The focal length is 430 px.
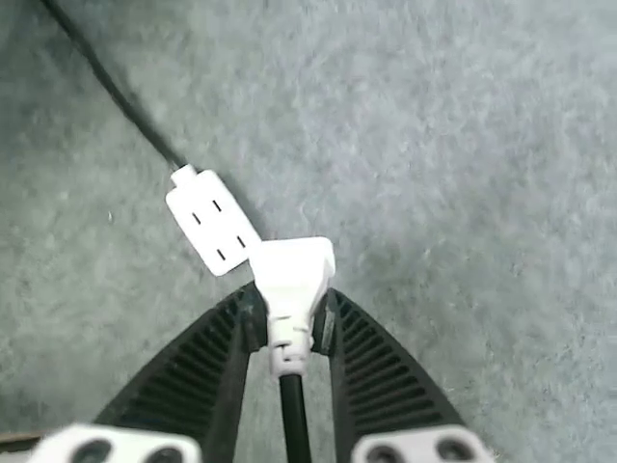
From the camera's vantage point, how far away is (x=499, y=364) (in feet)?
0.953

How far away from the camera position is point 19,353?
0.726 feet

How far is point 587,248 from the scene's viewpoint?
297mm

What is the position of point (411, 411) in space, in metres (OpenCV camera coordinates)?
(0.018, 0.034, 0.083)

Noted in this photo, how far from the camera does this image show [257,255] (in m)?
0.125

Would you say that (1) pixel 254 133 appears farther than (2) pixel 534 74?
No

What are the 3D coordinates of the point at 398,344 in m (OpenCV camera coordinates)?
(0.019, 0.026, 0.101)

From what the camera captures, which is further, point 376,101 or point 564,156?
point 564,156

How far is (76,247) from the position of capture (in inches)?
8.73

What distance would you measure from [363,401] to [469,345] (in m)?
0.220

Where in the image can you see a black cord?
(293, 269)

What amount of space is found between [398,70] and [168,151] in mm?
137

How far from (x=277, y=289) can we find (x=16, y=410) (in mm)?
193

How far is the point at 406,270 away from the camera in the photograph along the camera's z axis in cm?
26.6

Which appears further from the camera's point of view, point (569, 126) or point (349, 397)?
point (569, 126)

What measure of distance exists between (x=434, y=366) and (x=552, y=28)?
0.226 m

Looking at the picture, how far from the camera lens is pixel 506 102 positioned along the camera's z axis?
27.0 centimetres

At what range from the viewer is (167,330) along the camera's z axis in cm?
23.8
